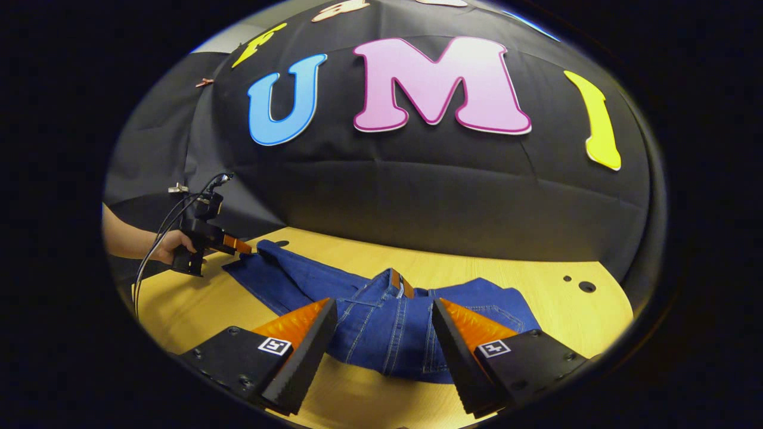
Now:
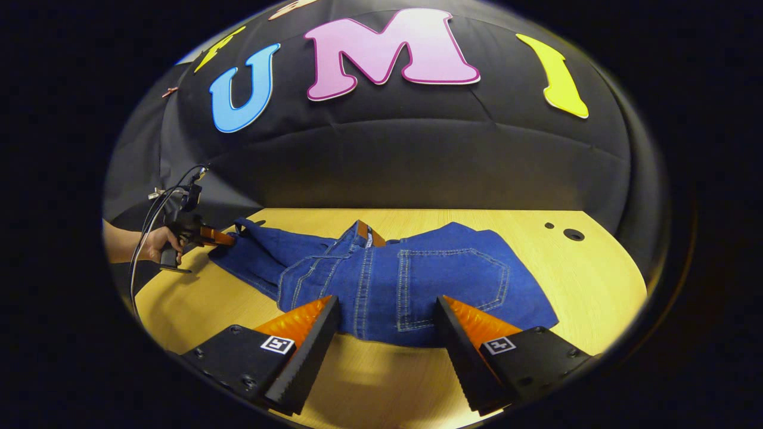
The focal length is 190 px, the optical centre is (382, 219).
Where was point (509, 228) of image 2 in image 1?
[530, 281]
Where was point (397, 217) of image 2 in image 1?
[425, 261]
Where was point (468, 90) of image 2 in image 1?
[518, 141]
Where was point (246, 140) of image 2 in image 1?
[282, 157]
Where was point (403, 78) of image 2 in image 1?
[456, 120]
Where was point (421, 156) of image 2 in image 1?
[460, 205]
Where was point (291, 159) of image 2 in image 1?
[326, 186]
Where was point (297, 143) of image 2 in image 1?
[335, 171]
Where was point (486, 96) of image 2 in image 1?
[533, 148]
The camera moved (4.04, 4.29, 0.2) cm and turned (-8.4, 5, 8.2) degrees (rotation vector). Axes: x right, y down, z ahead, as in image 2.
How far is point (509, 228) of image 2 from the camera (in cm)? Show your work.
Match in image 1: (530, 281)
Lens distortion: too large to triangulate
Depth ≈ 34.4 cm
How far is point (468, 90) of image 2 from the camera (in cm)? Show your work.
Match in image 1: (518, 141)
Lens distortion: too large to triangulate
Depth ≈ 26.7 cm
